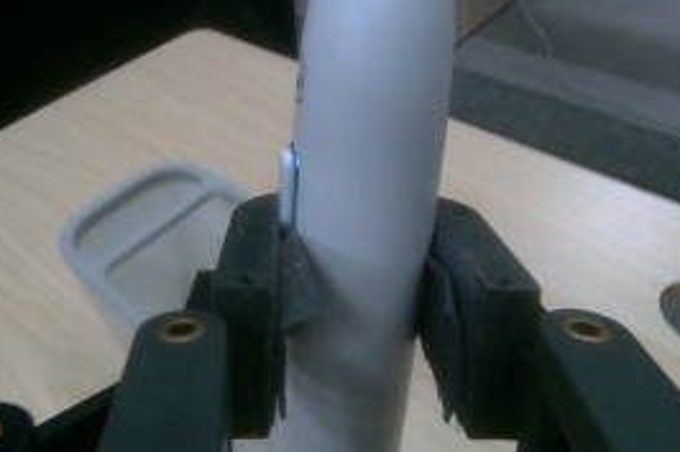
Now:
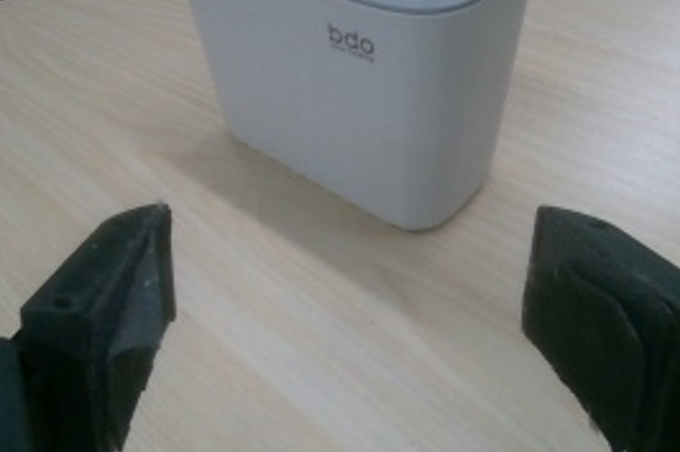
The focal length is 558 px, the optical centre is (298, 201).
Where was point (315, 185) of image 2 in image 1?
hidden
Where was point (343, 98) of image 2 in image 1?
hidden
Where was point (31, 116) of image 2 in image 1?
out of view
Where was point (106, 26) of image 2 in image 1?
[38, 207]
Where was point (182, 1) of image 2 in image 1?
[117, 177]
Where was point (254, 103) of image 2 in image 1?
hidden
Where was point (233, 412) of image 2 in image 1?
out of view
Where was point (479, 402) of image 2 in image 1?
out of view
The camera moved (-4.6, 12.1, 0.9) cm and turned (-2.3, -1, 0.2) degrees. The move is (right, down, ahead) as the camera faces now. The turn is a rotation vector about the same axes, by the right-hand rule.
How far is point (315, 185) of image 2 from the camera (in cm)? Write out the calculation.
In image 1: hidden, so can't triangulate
Depth ≈ 28.3 cm
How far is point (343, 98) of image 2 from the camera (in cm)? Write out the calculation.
In image 1: hidden, so can't triangulate
Depth ≈ 21.7 cm
